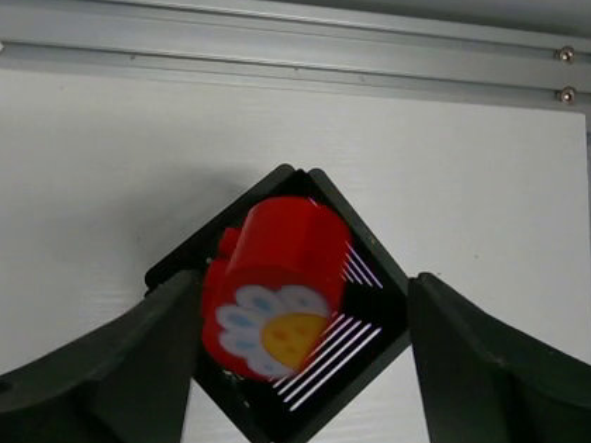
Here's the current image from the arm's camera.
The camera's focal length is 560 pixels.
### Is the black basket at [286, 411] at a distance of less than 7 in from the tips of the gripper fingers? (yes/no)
yes

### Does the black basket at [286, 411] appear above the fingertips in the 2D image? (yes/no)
no

